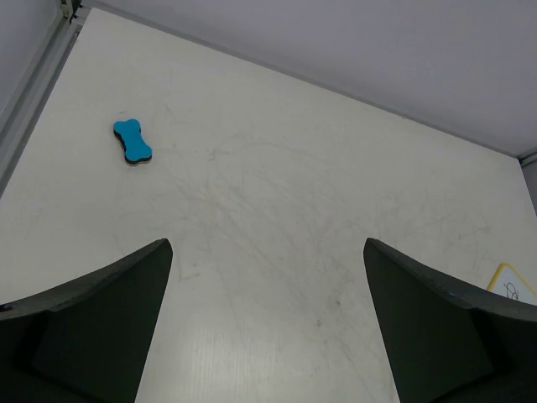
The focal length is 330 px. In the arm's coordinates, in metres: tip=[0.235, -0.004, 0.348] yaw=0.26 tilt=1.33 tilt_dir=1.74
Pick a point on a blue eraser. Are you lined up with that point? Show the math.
Blue eraser: pixel (127, 132)
Going straight down, the gripper lands at: (183, 318)
Gap right in the picture ≈ -0.113 m
Gap up in the picture ≈ 0.261 m
Picture right, in the arm's axes = (cos(yaw), sin(yaw)) = (cos(0.26), sin(0.26)) = (0.966, 0.257)
Picture up, in the arm's axes = (-sin(yaw), cos(yaw)) = (-0.257, 0.966)
Move = gap right · picture right + gap up · picture up = -0.113 · (0.966, 0.257) + 0.261 · (-0.257, 0.966) = (-0.176, 0.223) m
New position = tip + move = (0.235, -0.004) + (-0.176, 0.223) = (0.059, 0.219) m
Distance to move = √((-0.176)² + 0.223²) = 0.284 m
Lined up (within 0.02 m)? 0.284 ≥ 0.02, so no
